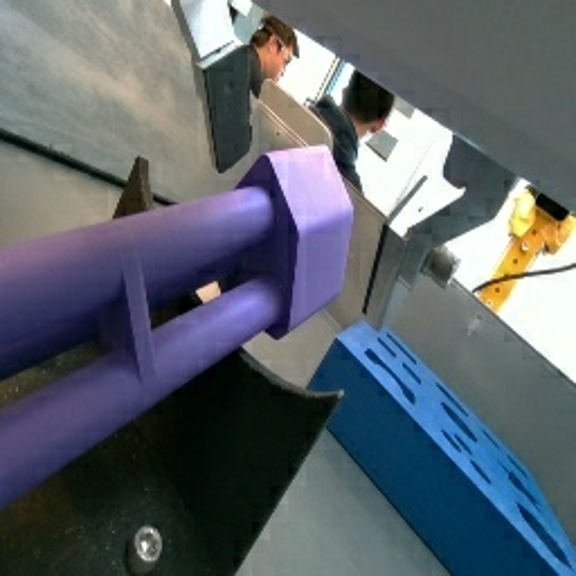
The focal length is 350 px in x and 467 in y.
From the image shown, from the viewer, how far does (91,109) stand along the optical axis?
1.076 feet

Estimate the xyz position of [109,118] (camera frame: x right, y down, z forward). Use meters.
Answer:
(-0.170, -0.126, 0.344)

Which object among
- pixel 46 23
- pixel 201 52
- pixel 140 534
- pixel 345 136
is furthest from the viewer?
pixel 345 136

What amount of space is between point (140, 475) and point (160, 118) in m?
0.356

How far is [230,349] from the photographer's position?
121mm

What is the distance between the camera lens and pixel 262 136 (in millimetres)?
643

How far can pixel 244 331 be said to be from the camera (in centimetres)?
12.3

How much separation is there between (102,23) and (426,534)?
1.480 feet

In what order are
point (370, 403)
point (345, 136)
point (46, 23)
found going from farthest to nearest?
point (345, 136) → point (46, 23) → point (370, 403)

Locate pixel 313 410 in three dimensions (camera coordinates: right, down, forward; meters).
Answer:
(0.011, 0.030, 0.115)

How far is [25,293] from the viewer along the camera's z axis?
0.240 feet

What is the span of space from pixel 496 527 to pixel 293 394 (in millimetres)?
208

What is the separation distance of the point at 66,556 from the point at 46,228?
0.173 metres

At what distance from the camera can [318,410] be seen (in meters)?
0.115

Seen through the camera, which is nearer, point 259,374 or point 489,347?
point 259,374

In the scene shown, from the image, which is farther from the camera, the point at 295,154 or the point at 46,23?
the point at 46,23

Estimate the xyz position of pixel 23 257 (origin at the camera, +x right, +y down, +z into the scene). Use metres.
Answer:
(-0.055, -0.005, 0.075)

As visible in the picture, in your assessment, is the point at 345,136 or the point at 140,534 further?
the point at 345,136

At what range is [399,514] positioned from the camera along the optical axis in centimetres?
26.0

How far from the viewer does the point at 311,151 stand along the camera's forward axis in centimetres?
14.5

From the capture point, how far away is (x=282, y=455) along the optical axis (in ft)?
0.391

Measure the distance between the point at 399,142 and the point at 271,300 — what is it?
2250mm
